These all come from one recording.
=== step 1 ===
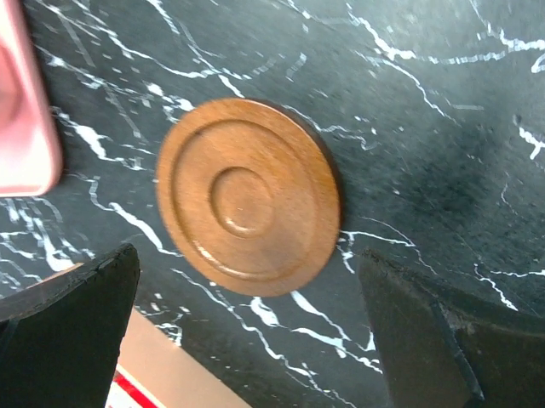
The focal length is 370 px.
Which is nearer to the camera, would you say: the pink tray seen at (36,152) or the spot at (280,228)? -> That's the spot at (280,228).
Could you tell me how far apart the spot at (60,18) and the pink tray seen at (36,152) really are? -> That's roughly 10.0 centimeters.
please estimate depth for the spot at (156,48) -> Somewhere near 20.0 centimeters.
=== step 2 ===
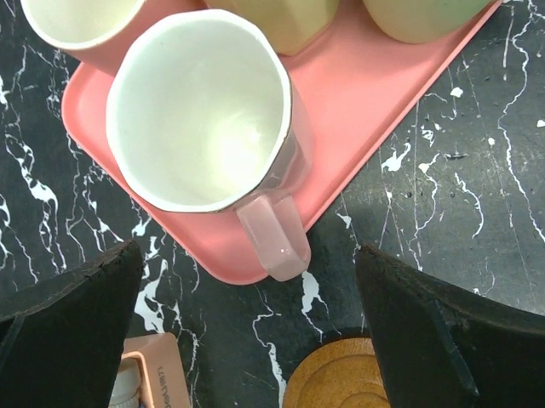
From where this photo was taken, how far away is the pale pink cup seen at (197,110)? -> About 18.5 centimeters.
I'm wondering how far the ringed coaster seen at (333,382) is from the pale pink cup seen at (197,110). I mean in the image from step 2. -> My estimate is 18.5 centimeters.
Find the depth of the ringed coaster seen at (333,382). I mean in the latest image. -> Around 23.4 centimeters.
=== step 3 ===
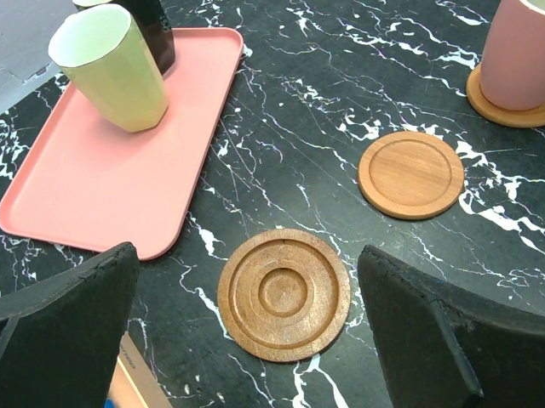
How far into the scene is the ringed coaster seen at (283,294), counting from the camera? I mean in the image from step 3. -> 30.4 centimeters.
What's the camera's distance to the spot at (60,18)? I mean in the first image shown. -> I'd say 22.1 centimeters.
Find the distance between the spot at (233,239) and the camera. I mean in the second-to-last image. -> That's 25.8 centimeters.
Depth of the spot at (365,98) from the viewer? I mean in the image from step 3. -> It's 38.8 centimeters away.
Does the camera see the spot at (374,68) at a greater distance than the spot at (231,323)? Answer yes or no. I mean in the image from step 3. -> yes
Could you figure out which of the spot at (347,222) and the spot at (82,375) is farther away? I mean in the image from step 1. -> The more distant is the spot at (347,222).
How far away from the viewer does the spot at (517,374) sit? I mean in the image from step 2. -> 6.3 centimeters or so.
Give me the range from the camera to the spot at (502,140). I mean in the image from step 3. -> Somewhere near 34.2 centimeters.
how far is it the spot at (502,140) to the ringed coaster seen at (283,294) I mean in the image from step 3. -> Around 24.1 centimeters, point to point.
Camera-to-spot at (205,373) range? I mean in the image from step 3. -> The spot at (205,373) sits about 29.0 centimeters away.
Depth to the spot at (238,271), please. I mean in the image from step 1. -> 21.0 centimeters from the camera.
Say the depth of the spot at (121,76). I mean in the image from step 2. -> Close to 15.0 centimeters.
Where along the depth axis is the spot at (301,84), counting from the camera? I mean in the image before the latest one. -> Looks like 25.0 centimeters.
